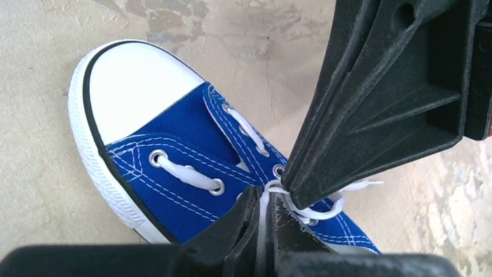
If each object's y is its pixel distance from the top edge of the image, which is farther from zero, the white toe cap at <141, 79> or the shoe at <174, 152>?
the shoe

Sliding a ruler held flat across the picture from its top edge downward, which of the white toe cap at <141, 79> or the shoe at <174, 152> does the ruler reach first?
the white toe cap

